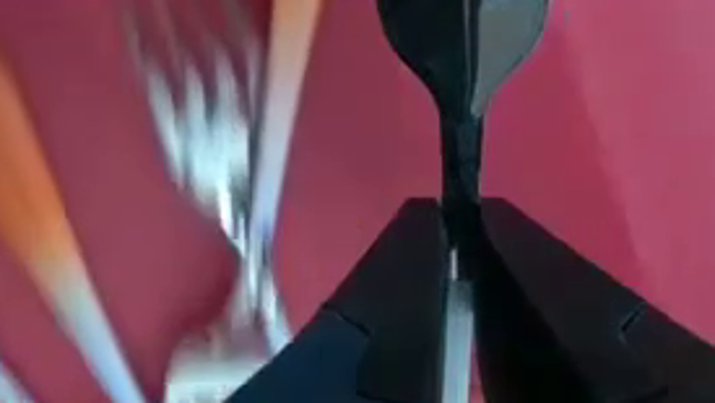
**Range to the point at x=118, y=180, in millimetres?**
It's roughly 197mm from the lens.

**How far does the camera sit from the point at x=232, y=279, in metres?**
It's 0.213m away.

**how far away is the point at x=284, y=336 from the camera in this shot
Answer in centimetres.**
The point at x=284, y=336 sits about 22.1cm away.

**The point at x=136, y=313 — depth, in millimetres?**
212mm, roughly.

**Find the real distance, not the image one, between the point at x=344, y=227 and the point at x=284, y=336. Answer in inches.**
~1.3in

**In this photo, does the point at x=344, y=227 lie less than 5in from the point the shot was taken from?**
Nope

